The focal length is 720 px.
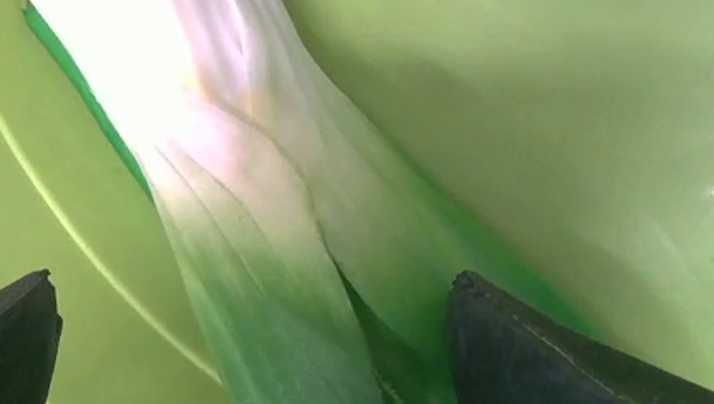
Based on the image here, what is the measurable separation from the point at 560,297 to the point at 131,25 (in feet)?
0.424

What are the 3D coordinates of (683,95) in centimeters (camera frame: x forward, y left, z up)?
(17.5, -7.4, 2.5)

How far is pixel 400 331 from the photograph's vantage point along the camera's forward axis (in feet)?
0.522

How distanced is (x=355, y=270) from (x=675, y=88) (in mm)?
86

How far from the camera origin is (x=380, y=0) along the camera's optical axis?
7.45 inches

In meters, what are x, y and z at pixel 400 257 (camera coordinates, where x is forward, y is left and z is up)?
(0.161, -0.009, -0.012)

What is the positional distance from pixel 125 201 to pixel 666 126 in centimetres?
14.9

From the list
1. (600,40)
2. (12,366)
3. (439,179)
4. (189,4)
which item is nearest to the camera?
(12,366)

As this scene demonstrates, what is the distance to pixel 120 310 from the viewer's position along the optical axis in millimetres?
199

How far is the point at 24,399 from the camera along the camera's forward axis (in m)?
0.118

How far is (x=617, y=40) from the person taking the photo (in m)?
0.175

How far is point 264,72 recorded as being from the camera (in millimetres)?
155

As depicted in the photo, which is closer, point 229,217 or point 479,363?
point 479,363

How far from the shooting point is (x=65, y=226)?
0.198 meters

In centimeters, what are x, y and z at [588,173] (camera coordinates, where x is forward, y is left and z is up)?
(18.8, -5.7, 0.7)

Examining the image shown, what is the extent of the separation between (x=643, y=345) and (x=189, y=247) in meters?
0.123

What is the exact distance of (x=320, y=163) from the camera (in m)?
0.157

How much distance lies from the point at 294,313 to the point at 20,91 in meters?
0.115

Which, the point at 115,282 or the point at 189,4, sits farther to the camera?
the point at 115,282

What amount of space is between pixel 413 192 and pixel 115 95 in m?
0.072

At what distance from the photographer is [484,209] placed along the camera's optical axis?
200mm

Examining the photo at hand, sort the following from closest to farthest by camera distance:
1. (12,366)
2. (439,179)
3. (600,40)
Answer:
(12,366) < (600,40) < (439,179)

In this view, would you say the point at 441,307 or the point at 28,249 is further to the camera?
the point at 28,249
